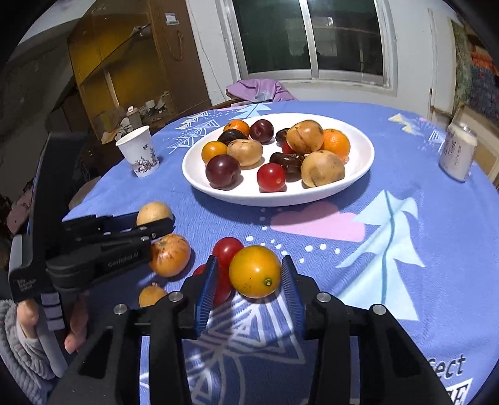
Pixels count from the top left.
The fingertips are 0.9 inches off the tabletop.
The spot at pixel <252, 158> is 0.9 inches above the tabletop.
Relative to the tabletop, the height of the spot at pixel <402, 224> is 0.7 inches.
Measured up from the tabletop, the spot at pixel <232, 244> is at 1.1 inches.
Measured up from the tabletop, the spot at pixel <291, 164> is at 1.3 inches.
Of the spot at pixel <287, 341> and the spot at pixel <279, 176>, the spot at pixel <279, 176> is higher.
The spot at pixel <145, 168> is 0.6 inches above the tabletop.
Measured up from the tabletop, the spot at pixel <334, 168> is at 1.6 inches.
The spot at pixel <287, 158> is 1.5 inches above the tabletop.
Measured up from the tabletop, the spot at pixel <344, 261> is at 0.0 inches.
